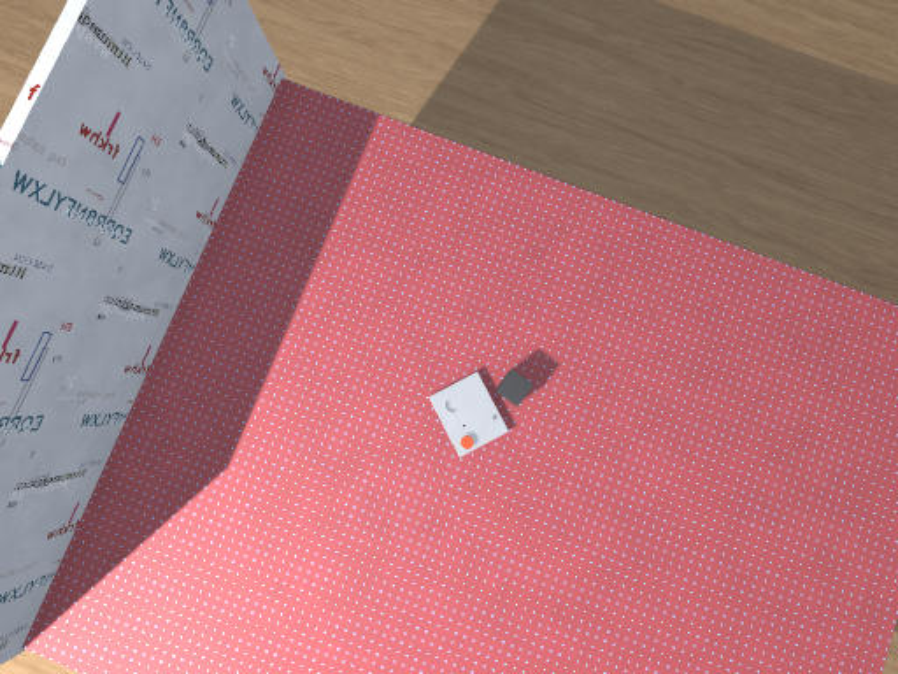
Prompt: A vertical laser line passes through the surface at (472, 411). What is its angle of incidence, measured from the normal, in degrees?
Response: 0

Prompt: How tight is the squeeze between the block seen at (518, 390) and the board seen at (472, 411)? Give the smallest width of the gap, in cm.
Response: 1.3

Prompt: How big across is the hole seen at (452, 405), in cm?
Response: 2.5

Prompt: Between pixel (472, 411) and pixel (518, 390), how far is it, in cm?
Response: 9.4

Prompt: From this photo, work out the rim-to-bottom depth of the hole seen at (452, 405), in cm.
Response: 0.6

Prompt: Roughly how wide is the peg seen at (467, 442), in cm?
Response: 2.3

